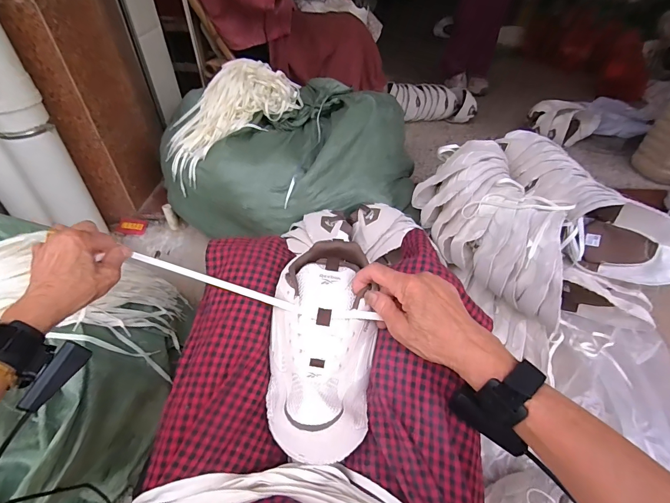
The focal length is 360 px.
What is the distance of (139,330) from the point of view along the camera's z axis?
2.074ft

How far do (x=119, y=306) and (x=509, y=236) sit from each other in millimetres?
734

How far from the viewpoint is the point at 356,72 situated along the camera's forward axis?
3.956 ft

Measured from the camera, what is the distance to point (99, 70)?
89.6 centimetres

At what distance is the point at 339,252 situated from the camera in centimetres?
45.1

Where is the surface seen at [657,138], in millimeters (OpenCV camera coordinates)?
(996, -348, 1098)

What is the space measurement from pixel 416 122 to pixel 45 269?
55.94 inches

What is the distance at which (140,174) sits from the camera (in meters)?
1.093

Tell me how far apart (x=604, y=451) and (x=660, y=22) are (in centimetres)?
231.7

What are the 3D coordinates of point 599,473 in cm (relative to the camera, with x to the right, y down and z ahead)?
(18.3, 15.3, 24.6)

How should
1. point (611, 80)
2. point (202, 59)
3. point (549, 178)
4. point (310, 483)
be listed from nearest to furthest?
point (310, 483), point (549, 178), point (202, 59), point (611, 80)

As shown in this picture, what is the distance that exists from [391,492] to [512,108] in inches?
64.64

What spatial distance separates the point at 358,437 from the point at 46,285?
0.353 meters

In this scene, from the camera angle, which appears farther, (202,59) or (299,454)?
(202,59)

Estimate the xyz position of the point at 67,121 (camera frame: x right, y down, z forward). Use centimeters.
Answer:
(-66.0, -32.0, 87.8)

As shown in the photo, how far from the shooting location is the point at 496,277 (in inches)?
27.24

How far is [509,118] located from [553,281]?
1094 millimetres

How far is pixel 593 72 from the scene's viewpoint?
5.490 feet

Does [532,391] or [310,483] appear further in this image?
[310,483]

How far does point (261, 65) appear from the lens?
968 millimetres

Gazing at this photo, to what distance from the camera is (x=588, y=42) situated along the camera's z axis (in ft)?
5.401

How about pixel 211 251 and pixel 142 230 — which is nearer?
pixel 211 251

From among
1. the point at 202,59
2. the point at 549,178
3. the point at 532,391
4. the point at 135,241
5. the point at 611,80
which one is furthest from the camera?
the point at 611,80
